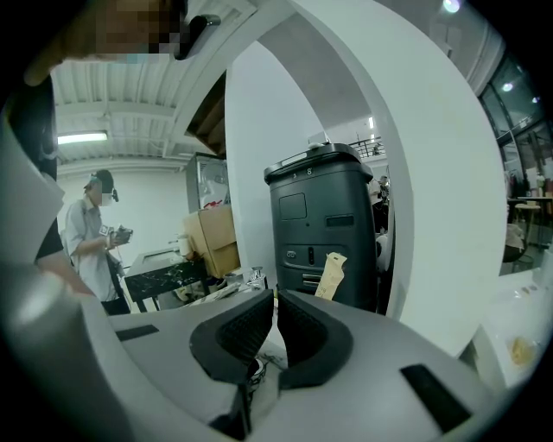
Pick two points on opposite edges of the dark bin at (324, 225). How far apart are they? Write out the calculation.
Real size ≈ 51.6 cm
Edges: (273, 231), (374, 225)
Size in pixels = √((374 - 273)² + (231 - 225)²) = 101 px
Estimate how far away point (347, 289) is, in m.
0.53
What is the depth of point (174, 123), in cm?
129.2
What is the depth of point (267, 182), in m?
0.75
